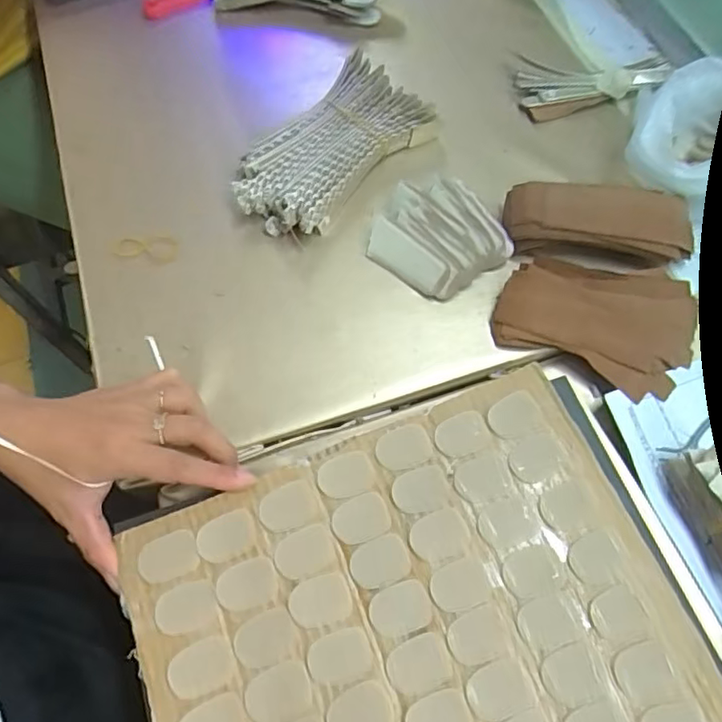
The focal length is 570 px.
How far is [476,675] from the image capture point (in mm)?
304

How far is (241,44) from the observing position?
534mm

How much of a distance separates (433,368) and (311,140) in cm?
20.7

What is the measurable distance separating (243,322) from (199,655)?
21.8 centimetres

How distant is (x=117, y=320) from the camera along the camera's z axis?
0.42 meters

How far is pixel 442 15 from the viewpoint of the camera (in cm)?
54.4

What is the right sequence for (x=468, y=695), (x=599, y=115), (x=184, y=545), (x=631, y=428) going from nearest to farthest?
(x=468, y=695) → (x=184, y=545) → (x=631, y=428) → (x=599, y=115)

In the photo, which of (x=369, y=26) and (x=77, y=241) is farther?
(x=369, y=26)

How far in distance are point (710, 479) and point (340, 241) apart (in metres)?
0.30

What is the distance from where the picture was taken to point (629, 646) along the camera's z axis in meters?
0.31

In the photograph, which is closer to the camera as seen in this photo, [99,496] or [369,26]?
[99,496]

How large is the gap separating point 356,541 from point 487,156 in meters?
0.36

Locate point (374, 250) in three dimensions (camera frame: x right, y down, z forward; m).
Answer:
(0.010, -0.085, 0.434)

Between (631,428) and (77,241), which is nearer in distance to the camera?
(631,428)

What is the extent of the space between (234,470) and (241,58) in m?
0.40

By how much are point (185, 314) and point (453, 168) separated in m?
0.26

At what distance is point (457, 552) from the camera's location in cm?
33.1

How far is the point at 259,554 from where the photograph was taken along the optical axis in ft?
1.09

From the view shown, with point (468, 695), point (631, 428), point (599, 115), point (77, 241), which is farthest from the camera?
point (599, 115)

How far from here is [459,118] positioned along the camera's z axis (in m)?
0.51

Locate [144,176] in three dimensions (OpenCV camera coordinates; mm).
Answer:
(-189, -161, 495)

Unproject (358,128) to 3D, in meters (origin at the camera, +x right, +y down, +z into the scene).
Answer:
(-0.002, -0.188, 0.460)

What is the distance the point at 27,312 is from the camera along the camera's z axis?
944mm
